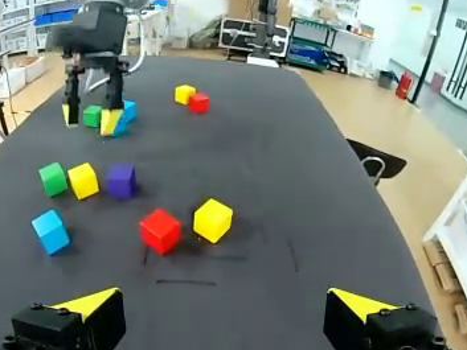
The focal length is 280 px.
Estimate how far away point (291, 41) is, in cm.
378.5
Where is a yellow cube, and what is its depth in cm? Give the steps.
Pixel: (213, 218)
Edge pixels: (202, 235), (222, 204)
Size in the image = sqrt((222 - 202)^2 + (235 - 204)^2) = 37 px
True size: about 4.0 cm
Distance = focal length * true size / size in the image = 280 * 4.0 / 37 = 30.3 cm
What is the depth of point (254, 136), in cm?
49.1
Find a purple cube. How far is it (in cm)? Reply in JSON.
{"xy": [122, 175], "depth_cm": 32.2}
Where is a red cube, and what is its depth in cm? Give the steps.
Pixel: (160, 227)
Edge pixels: (146, 216), (175, 245)
Size in the image = sqrt((175 - 146)^2 + (245 - 216)^2) = 41 px
True size: about 4.3 cm
Distance = focal length * true size / size in the image = 280 * 4.3 / 41 = 29.4 cm
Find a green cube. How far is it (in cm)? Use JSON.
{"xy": [54, 177], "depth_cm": 30.5}
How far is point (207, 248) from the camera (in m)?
0.297
